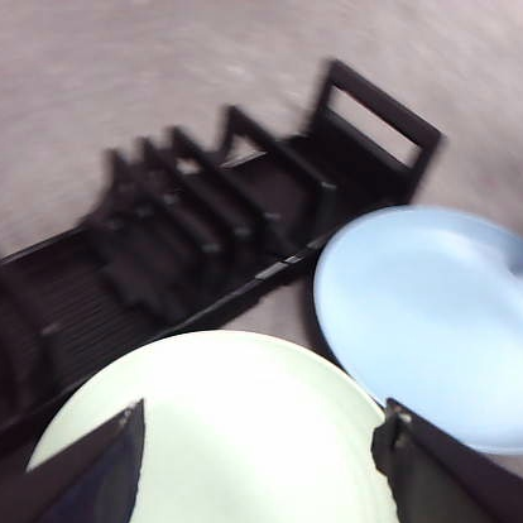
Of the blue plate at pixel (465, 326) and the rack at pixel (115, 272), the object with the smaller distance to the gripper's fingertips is the rack.
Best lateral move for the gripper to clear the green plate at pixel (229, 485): right.
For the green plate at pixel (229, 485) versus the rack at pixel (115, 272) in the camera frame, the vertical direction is down.
